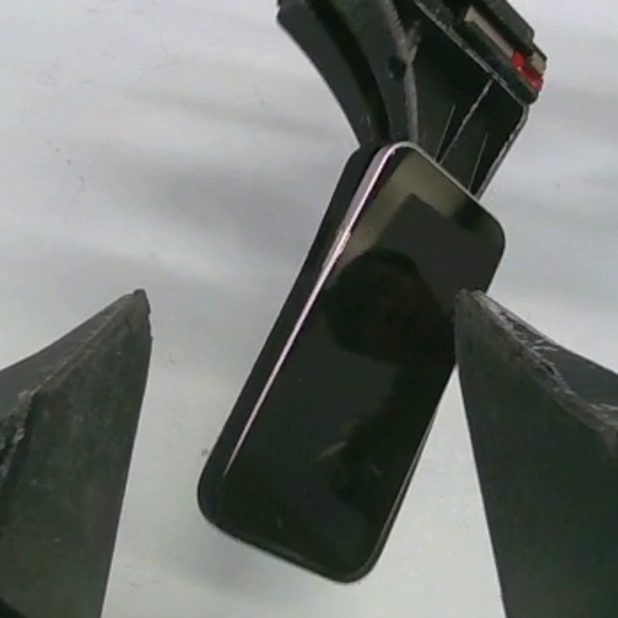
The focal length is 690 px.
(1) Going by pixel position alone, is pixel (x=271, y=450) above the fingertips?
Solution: no
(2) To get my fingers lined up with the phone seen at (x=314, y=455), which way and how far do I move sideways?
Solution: 0.2 centimetres right
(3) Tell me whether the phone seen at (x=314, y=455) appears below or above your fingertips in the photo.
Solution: below
